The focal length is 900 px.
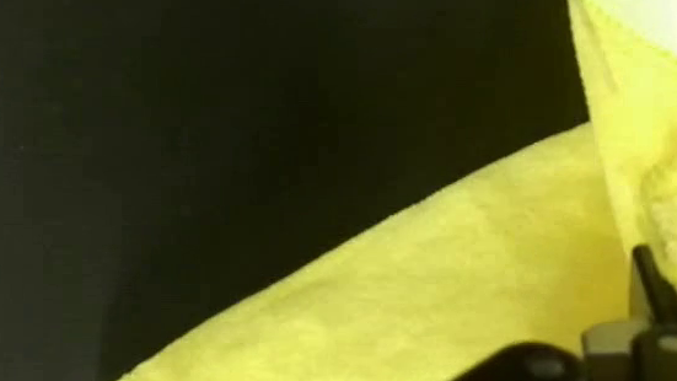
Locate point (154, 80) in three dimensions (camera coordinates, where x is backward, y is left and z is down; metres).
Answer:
(-0.264, 0.049, -0.030)

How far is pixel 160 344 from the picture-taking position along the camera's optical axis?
274 millimetres

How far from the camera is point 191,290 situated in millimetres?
273

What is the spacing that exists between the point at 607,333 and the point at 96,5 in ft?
0.586

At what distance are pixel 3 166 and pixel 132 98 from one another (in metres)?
0.037

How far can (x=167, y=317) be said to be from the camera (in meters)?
0.273

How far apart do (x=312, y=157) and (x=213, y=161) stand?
0.091 feet

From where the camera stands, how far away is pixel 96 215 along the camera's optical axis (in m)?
0.267

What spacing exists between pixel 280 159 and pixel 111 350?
7.1 cm

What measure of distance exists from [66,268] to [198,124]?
0.173 ft

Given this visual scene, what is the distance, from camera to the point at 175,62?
26.3 centimetres

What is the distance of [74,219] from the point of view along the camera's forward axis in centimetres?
26.6

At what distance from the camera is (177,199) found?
269 mm

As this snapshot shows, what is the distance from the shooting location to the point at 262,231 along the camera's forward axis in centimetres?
27.3

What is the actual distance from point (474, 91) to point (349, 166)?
4.4cm

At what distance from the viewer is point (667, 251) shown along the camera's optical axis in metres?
0.147

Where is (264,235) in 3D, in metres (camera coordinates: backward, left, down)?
(-0.273, 0.021, 0.013)

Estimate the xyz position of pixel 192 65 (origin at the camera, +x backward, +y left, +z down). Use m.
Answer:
(-0.264, 0.039, -0.035)
